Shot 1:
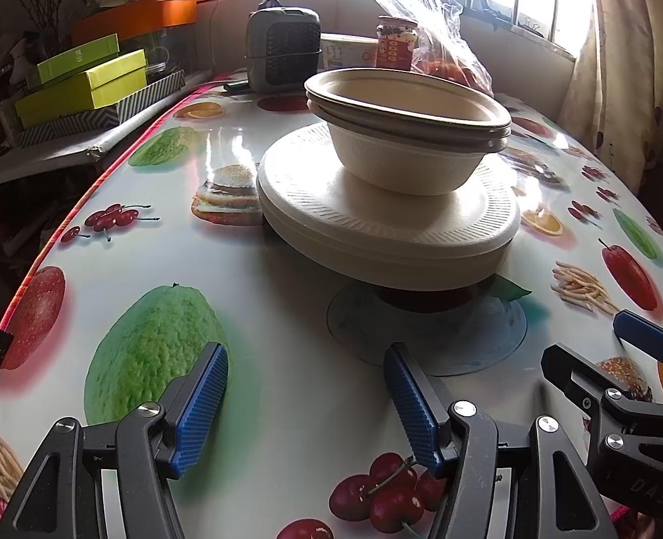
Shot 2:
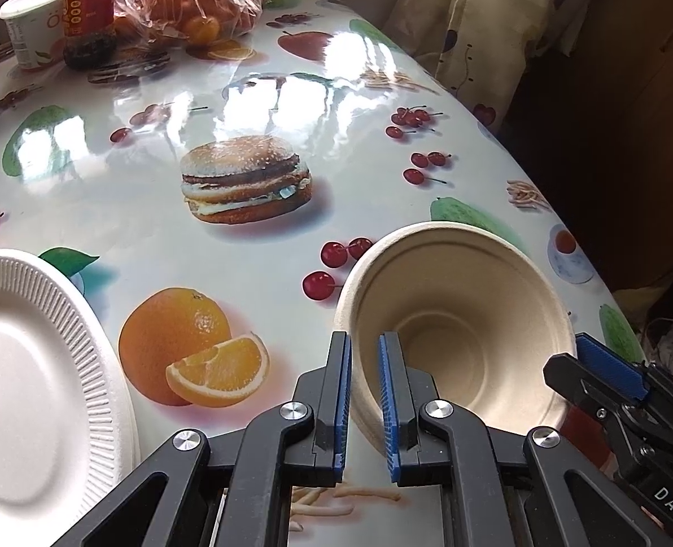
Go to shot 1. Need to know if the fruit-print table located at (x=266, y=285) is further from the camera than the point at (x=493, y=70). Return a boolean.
False
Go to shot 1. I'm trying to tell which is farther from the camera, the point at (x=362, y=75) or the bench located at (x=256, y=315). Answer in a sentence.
Between the bench located at (x=256, y=315) and the point at (x=362, y=75), the one that lies farther from the camera is the point at (x=362, y=75).
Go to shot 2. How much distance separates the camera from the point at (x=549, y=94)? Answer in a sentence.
The point at (x=549, y=94) is at a depth of 73.8 cm.
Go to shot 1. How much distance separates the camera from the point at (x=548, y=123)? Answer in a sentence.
Relative to the camera, the point at (x=548, y=123) sits at a depth of 47.0 cm.
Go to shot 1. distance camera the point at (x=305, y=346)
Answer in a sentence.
The z-distance from the camera to the point at (x=305, y=346) is 13.0 cm.
